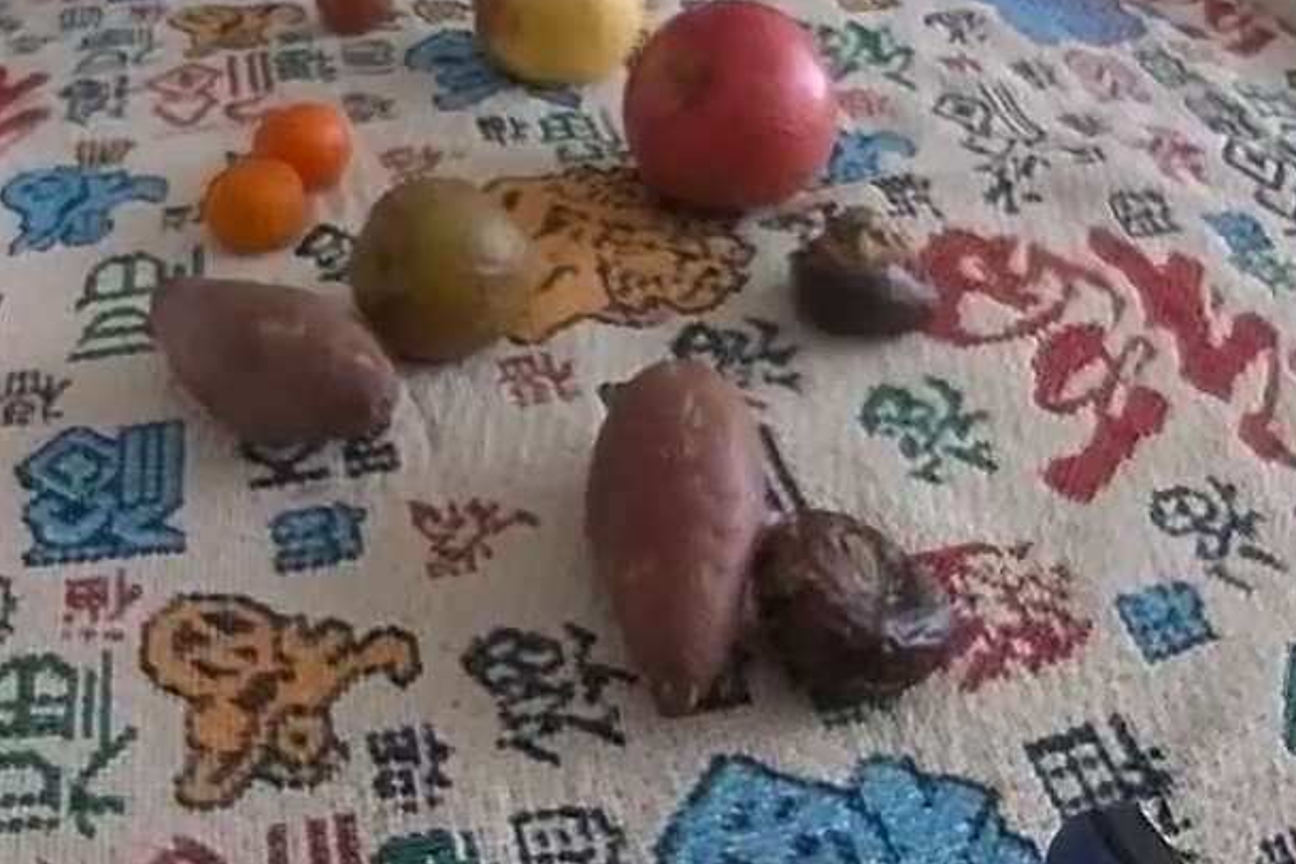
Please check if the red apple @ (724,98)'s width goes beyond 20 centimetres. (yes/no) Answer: no
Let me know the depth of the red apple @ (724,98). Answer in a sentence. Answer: The distance between the lens and the red apple @ (724,98) is 37.6 centimetres.
